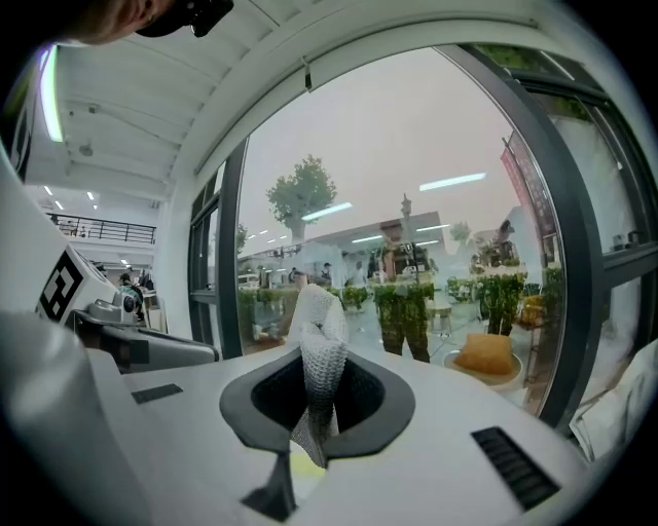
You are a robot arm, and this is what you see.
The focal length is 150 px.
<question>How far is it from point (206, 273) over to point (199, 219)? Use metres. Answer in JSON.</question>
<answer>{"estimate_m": 0.56}</answer>
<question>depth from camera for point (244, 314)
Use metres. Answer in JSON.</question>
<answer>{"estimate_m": 1.01}</answer>
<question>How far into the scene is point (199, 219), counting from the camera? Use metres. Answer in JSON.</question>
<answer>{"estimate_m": 1.29}</answer>
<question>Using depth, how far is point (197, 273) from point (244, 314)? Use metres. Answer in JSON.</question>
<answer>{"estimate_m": 0.86}</answer>
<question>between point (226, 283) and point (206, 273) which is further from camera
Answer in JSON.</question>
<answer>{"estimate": "point (206, 273)"}</answer>
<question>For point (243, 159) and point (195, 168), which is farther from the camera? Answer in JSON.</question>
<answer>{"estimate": "point (195, 168)"}</answer>
